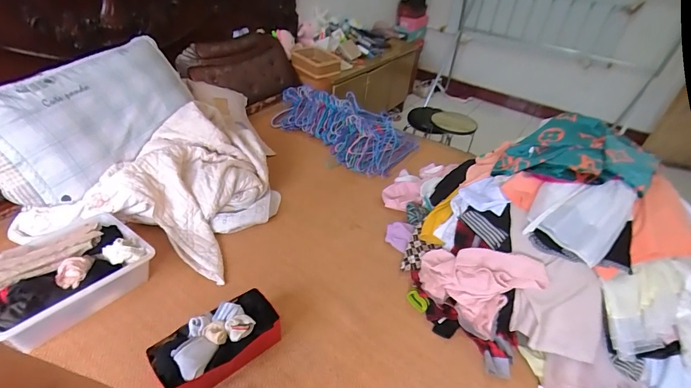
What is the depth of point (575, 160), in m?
1.021
